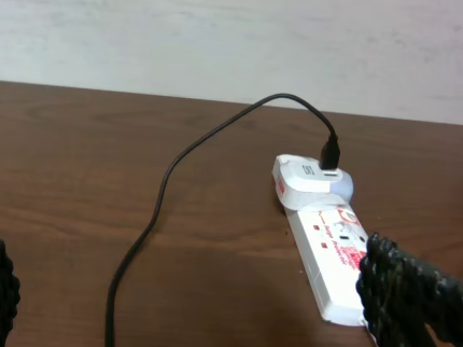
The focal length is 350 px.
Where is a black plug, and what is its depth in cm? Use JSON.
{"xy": [330, 157], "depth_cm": 34.3}
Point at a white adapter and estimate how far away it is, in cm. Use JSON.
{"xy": [312, 190], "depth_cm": 33.1}
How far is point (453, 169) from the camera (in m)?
0.483
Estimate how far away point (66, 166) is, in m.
0.413
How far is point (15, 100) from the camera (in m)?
0.553
